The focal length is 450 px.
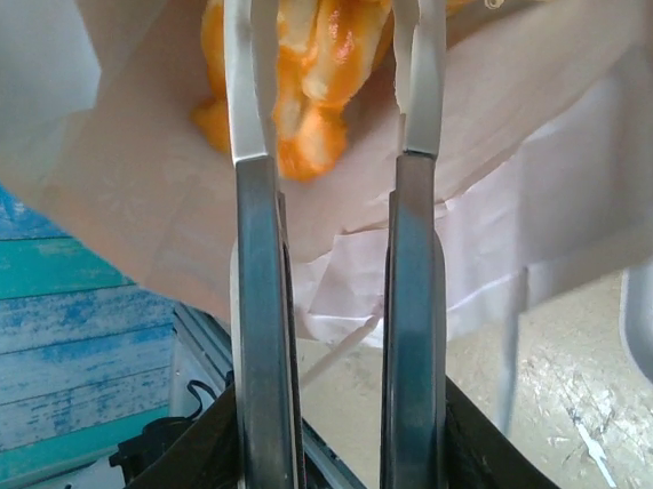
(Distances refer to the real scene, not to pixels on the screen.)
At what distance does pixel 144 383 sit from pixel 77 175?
2.201ft

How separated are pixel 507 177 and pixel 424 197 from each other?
17.1cm

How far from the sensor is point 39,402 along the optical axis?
0.651 meters

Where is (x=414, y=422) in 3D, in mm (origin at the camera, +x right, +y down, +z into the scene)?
(13, 27, 68)

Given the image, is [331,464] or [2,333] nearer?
[331,464]

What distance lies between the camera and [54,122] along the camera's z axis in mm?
152

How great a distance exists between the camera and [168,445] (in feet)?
1.353

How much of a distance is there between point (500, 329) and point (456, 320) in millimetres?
27

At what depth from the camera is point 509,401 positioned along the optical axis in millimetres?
257

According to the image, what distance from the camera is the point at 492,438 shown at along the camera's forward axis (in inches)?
2.46

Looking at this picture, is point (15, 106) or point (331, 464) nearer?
point (15, 106)

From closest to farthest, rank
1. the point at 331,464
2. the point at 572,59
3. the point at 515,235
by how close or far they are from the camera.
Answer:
the point at 572,59 → the point at 515,235 → the point at 331,464

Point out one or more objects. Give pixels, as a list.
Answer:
- cord handle (336, 355)

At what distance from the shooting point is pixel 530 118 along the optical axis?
0.215 metres

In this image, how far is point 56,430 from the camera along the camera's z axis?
681 millimetres

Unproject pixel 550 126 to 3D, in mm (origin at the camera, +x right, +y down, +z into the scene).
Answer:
(107, -57, 211)

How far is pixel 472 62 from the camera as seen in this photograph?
22.0 cm

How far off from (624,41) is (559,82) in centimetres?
2.8
